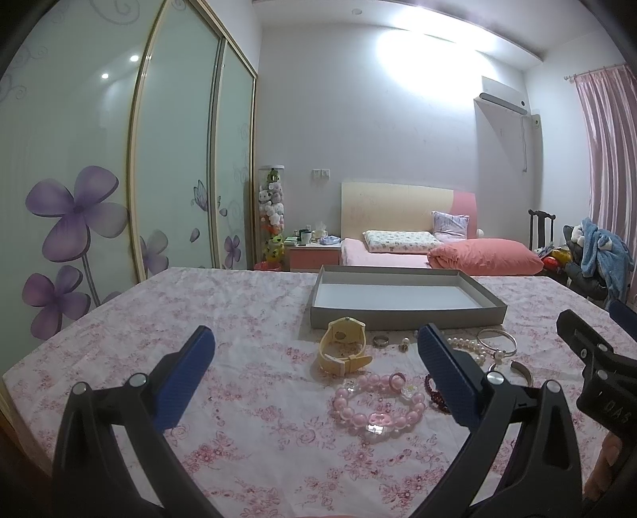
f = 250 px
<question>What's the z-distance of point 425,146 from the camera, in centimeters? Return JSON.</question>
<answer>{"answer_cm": 211.9}</answer>
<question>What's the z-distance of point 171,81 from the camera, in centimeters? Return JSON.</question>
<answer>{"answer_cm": 83.9}</answer>
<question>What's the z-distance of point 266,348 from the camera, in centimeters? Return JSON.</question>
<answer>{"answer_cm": 29.4}</answer>
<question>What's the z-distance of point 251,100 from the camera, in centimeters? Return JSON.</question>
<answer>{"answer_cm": 201.7}</answer>
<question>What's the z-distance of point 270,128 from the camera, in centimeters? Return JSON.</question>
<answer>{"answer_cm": 216.9}</answer>
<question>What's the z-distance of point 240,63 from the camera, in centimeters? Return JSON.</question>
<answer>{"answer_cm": 157.6}</answer>
